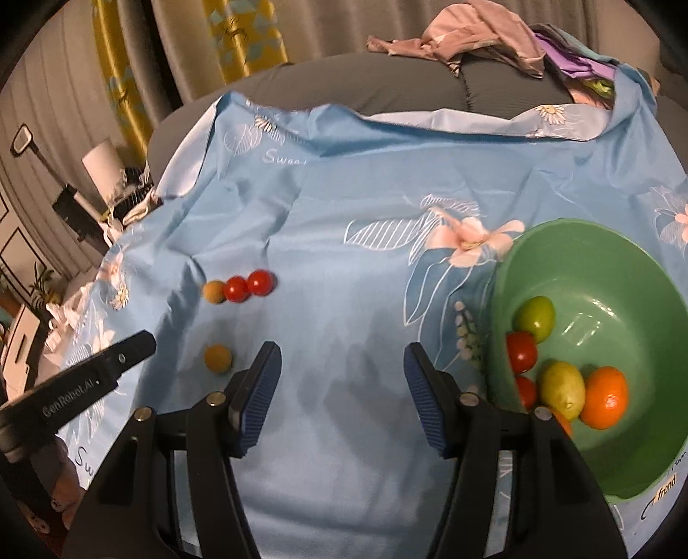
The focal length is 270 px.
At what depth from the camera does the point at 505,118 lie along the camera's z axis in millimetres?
365

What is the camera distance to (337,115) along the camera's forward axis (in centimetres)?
40.3

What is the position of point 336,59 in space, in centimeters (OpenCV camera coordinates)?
(-1.9, -47.8, 42.0)

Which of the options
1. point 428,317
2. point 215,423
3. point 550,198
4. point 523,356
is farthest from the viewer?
point 550,198

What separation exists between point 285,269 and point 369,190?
6.55 inches

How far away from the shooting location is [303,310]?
0.24 m

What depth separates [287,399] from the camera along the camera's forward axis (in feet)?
0.62

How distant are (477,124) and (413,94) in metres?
0.13

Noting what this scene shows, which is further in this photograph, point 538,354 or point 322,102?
point 322,102

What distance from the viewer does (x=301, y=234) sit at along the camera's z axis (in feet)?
0.87

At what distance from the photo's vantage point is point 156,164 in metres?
0.50

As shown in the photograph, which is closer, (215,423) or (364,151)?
(215,423)

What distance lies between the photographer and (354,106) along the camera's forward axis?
1.351 feet

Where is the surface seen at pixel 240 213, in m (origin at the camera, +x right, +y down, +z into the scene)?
(-0.141, -0.091, 0.326)

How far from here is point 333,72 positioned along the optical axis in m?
0.41

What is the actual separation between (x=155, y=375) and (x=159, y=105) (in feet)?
3.50

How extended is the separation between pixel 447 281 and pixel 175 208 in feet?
1.51

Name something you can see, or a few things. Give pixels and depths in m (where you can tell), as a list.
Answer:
- grey sofa (388, 86): 0.396 m
- green fruit (535, 318): 0.159 m
- orange (603, 399)
- lemon (563, 389)
- green bowl (637, 266)
